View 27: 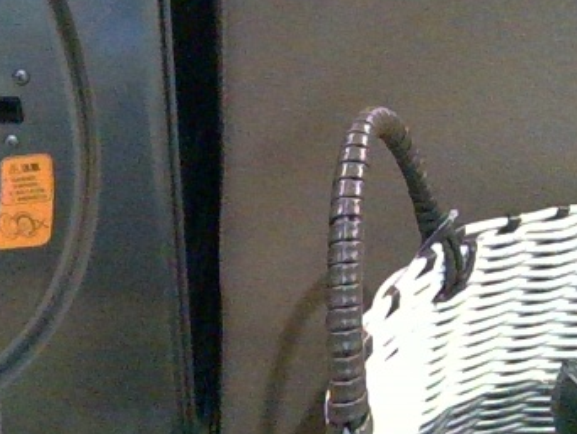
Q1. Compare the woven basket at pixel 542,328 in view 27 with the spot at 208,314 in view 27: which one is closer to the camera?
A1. Going with the woven basket at pixel 542,328 in view 27.

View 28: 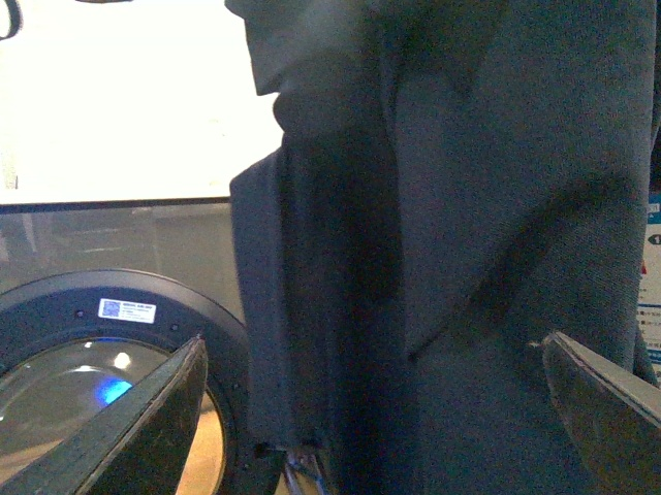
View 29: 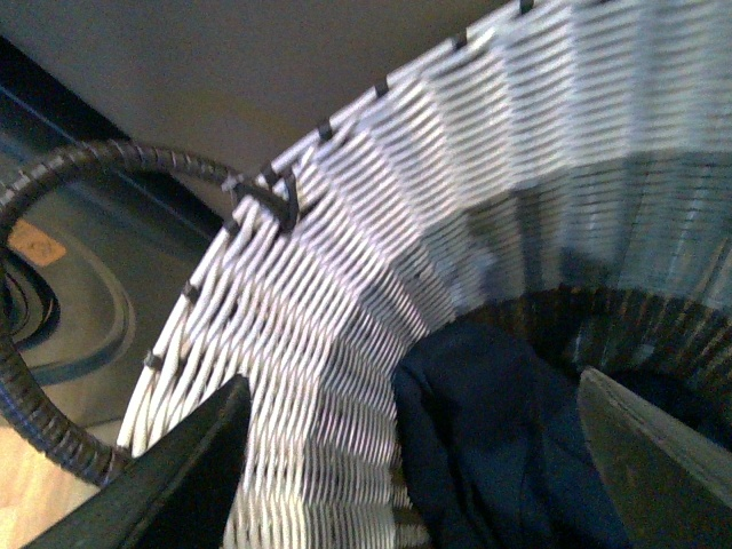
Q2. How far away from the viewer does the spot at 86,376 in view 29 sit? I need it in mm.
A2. I'd estimate 567 millimeters.

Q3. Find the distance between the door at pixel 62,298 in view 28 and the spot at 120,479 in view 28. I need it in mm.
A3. approx 539 millimeters

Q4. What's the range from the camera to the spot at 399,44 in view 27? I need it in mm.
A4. Depth: 349 millimeters.

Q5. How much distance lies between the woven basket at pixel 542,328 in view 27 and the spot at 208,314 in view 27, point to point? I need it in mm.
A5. They're about 203 millimeters apart.

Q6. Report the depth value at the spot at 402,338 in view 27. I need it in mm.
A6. 285 millimeters.

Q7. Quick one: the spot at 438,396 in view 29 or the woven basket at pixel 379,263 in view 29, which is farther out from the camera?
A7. The more distant is the spot at 438,396 in view 29.

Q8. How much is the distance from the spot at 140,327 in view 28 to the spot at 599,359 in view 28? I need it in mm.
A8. Roughly 564 millimeters in a straight line.

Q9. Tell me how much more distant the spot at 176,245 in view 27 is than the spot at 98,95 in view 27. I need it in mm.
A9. 55 millimeters behind.

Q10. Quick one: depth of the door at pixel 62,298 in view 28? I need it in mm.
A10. It's 514 millimeters away.

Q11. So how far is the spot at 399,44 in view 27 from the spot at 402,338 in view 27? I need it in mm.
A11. That's roughly 151 millimeters.

